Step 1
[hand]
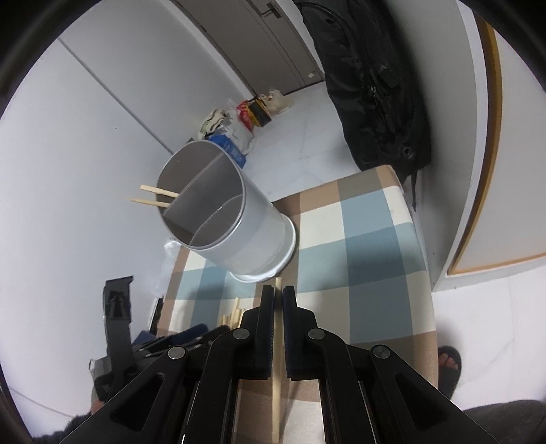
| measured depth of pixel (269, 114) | 1.71 meters. |
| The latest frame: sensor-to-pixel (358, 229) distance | 0.25 meters. |
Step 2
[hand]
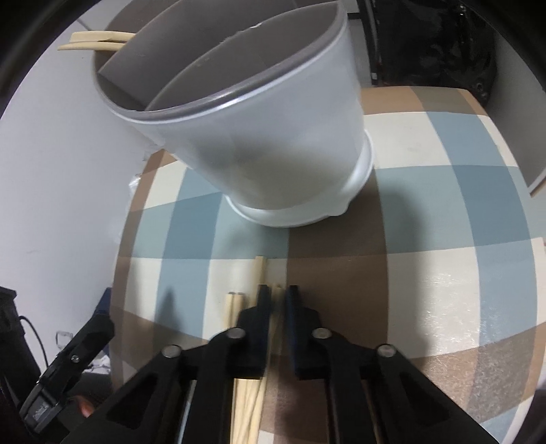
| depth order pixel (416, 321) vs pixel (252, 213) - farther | Pixel (252, 213). |
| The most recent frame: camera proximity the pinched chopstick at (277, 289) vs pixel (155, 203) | The pinched chopstick at (277, 289). |
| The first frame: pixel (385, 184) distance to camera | 0.26 meters. |
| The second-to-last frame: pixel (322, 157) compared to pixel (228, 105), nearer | Pixel (322, 157). |
